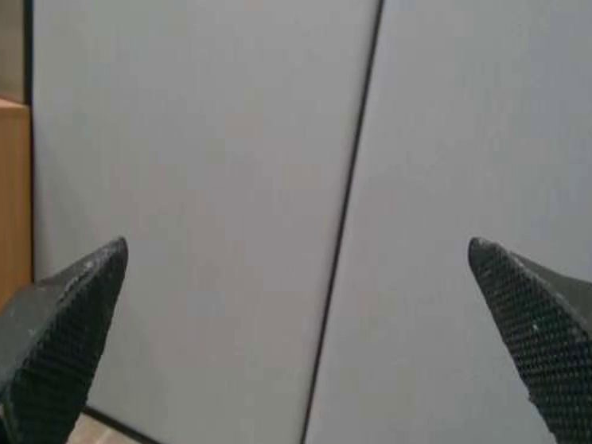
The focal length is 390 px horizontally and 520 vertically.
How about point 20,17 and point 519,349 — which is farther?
point 20,17

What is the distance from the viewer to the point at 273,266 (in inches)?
23.40

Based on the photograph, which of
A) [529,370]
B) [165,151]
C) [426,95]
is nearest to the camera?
[529,370]

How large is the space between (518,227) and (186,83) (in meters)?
0.48

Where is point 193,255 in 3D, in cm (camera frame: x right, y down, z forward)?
(-16.9, 4.1, 62.2)

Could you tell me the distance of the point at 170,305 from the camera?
65.0cm

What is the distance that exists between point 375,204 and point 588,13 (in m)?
0.27

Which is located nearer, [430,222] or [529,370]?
[529,370]

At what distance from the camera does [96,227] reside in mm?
657

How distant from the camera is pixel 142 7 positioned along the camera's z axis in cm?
57.3

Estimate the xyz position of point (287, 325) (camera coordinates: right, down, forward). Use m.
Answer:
(-0.015, 0.122, 0.605)

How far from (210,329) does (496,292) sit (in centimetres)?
57.8

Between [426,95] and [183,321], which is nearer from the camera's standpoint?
[426,95]

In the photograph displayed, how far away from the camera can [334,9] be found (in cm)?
51.4

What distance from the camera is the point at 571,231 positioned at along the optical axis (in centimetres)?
49.5

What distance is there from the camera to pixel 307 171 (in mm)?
558

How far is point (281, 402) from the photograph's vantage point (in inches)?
24.87

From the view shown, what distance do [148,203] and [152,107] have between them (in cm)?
11.7

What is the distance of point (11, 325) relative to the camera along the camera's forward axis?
0.250ft

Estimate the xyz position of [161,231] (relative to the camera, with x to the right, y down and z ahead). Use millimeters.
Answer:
(-226, 11, 629)

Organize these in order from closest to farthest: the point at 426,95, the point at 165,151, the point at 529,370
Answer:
the point at 529,370 → the point at 426,95 → the point at 165,151

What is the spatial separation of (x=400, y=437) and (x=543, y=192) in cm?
32.2

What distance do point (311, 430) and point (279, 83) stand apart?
1.351ft
